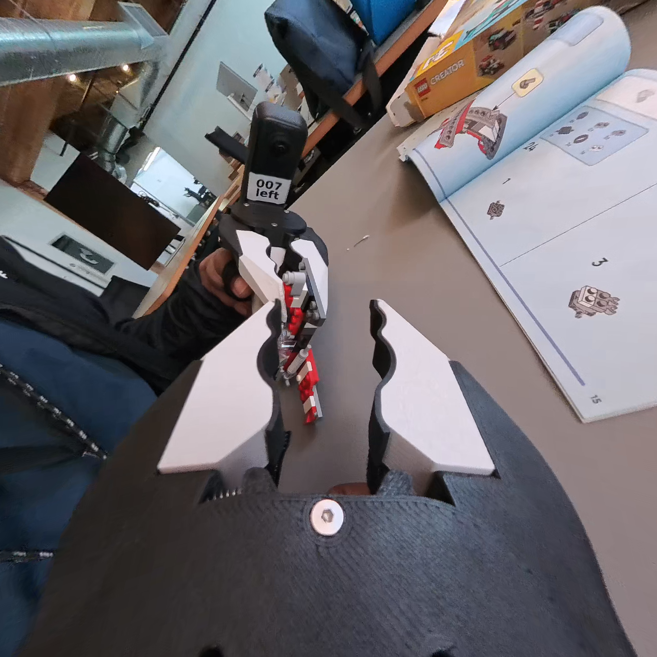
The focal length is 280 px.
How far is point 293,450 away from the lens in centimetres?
20.8

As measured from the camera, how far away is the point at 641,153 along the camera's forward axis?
146 mm

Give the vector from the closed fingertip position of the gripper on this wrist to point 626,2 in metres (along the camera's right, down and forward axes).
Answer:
(0.221, -0.226, 0.051)

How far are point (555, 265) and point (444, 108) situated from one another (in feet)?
0.95

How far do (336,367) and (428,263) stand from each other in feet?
0.36

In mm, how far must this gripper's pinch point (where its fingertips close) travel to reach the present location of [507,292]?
104

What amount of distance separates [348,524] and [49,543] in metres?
0.26

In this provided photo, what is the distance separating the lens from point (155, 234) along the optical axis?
2.07 metres

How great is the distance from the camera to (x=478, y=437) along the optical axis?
0.07 meters

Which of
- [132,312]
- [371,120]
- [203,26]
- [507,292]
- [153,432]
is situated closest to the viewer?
[153,432]

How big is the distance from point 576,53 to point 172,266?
81.95 inches

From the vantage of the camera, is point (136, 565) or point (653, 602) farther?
point (653, 602)

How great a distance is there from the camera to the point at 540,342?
13.3 centimetres

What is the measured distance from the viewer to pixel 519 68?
0.625ft

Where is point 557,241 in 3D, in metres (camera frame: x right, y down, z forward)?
(0.127, -0.048, 0.152)

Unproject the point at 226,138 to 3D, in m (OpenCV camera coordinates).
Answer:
(-0.517, -0.964, 1.400)

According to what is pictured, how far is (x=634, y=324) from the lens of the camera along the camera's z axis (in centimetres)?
11.3

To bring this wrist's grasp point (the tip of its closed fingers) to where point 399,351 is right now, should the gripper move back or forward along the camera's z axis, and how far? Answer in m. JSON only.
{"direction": "back", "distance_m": 0.054}

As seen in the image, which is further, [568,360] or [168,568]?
[568,360]

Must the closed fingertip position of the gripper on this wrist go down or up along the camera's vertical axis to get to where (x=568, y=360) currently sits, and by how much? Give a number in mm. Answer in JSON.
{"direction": "down", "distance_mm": 29}

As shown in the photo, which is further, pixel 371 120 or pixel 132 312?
pixel 132 312

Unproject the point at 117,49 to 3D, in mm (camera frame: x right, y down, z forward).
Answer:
(-2760, -3656, 3607)

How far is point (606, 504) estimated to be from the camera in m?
0.10

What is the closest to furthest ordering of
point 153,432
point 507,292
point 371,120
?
1. point 153,432
2. point 507,292
3. point 371,120

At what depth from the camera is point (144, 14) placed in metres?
4.15

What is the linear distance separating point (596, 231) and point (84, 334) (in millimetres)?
424

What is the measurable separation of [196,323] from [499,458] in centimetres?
33.3
